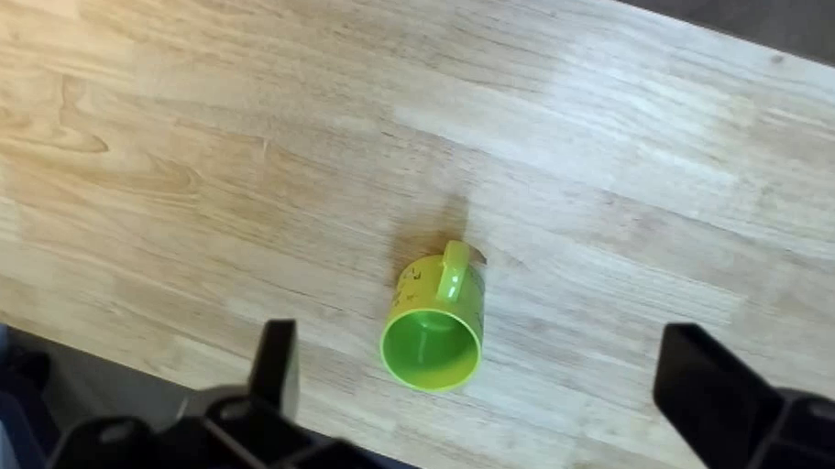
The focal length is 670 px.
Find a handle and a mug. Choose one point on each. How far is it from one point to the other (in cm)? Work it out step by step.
Handle: at (455, 258), depth ≈ 55.5 cm
Mug: at (431, 338), depth ≈ 63.2 cm
Gap in the image plane ≈ 7.5 cm
Depth gap = 63.2 - 55.5 = 7.7 cm
Total distance = √(gap in the image plane² + depth gap²) = √(7.5² + 7.7²) = 10.7 cm
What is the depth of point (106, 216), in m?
0.676
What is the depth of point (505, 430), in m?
0.708
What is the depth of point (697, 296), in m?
0.591
